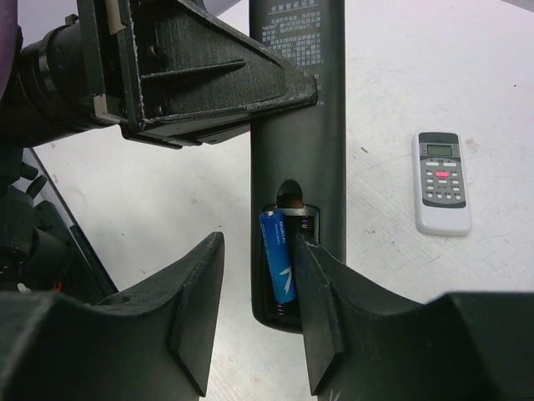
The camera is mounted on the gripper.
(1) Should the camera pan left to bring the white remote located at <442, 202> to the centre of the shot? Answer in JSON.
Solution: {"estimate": "no"}
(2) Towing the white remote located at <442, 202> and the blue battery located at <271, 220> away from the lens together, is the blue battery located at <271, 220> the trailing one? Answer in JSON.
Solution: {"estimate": "yes"}
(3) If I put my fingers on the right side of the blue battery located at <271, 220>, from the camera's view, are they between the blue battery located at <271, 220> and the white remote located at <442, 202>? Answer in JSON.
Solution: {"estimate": "yes"}
